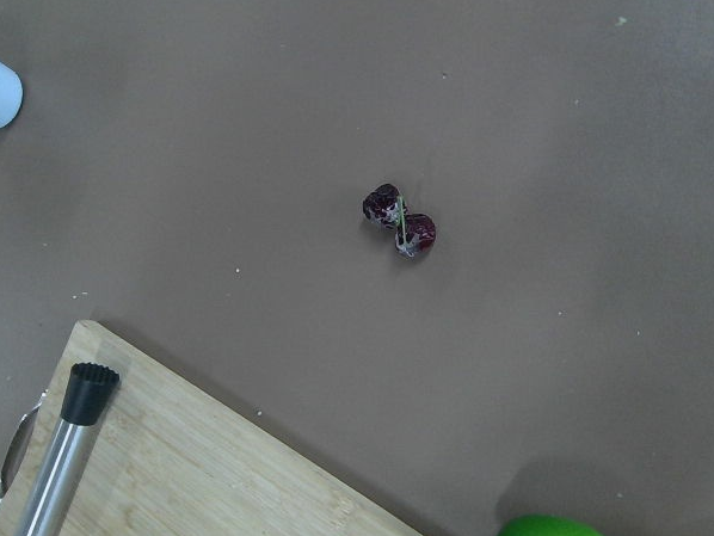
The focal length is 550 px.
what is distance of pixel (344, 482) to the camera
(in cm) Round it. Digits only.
36

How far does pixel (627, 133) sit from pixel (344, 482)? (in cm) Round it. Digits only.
27

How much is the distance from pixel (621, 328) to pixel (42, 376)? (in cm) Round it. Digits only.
43

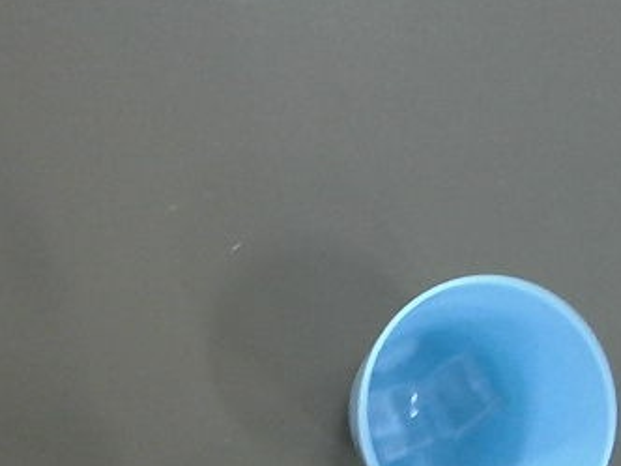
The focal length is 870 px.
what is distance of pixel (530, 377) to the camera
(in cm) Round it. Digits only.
29

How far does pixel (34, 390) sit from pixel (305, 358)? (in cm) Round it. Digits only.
10

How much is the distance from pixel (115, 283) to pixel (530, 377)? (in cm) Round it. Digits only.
15

